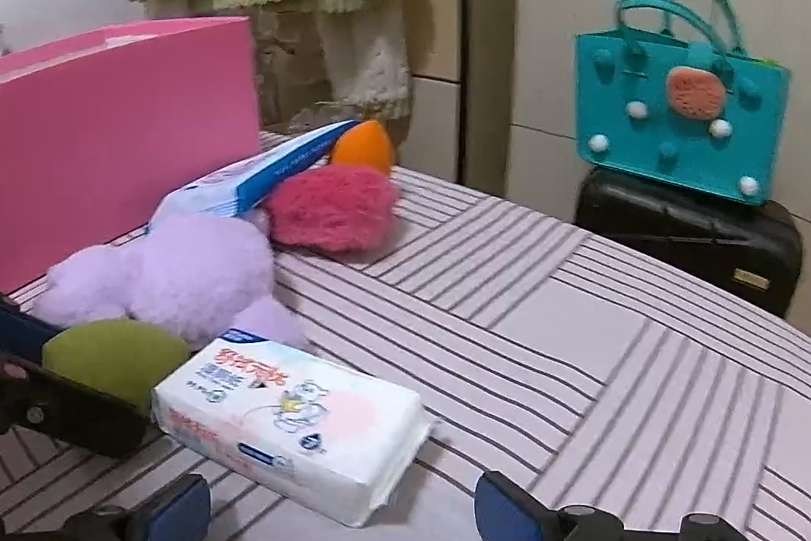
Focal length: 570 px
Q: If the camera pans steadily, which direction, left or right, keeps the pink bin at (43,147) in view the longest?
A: left
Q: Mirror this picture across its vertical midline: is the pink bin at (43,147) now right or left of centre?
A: right
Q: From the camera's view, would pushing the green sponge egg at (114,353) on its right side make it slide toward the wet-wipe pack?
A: no
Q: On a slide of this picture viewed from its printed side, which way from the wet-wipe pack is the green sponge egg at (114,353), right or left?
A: left
